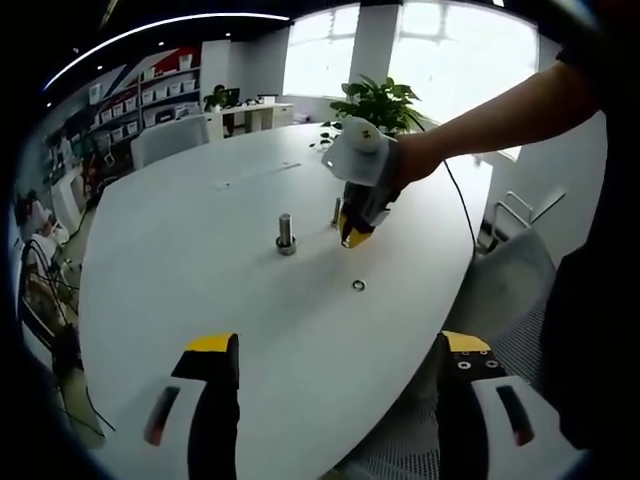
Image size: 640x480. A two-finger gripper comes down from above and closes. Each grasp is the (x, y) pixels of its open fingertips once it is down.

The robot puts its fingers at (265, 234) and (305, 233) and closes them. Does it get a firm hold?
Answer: Yes

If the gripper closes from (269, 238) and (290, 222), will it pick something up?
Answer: Yes

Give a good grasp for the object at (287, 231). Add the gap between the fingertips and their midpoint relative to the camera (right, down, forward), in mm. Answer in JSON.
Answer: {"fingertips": [[271, 234], [299, 233]], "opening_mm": 44, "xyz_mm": [-70, -17, 325]}

